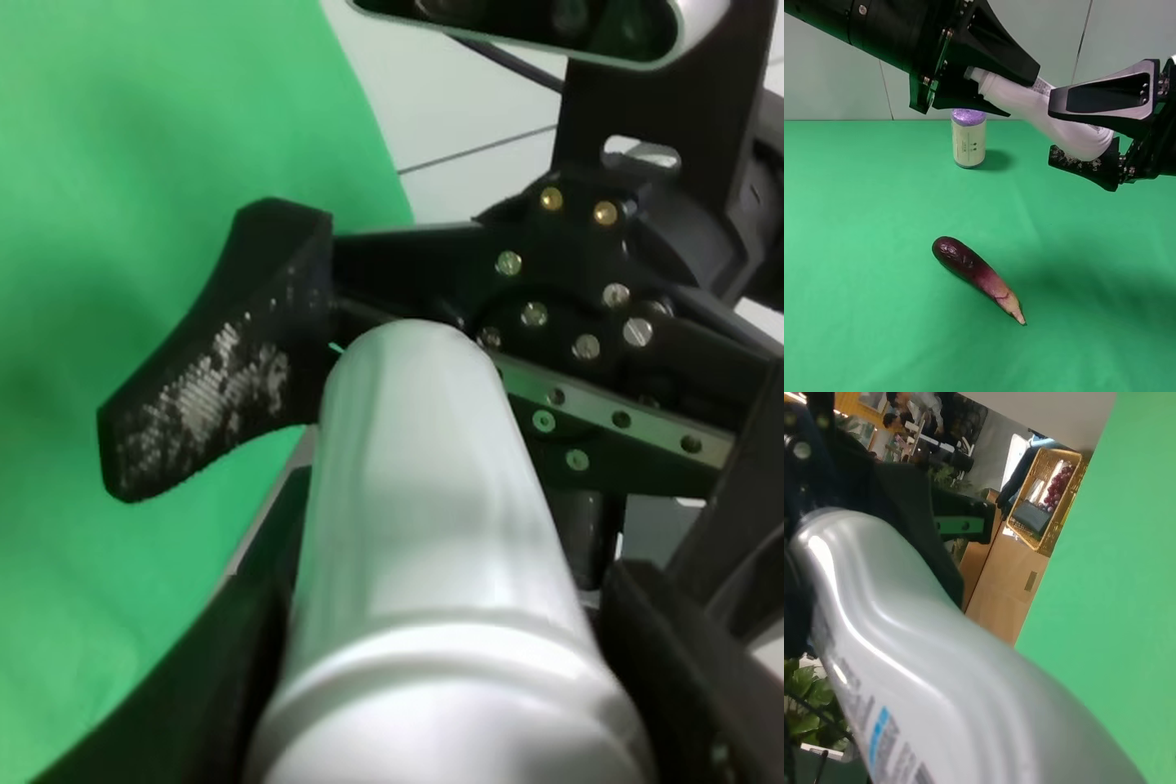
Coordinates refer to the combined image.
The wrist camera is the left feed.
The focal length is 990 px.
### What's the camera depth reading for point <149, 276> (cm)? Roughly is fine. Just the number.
49

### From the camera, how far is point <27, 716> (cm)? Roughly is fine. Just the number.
39

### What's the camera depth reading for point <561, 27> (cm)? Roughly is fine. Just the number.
21

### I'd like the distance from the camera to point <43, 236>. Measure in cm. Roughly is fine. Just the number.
43

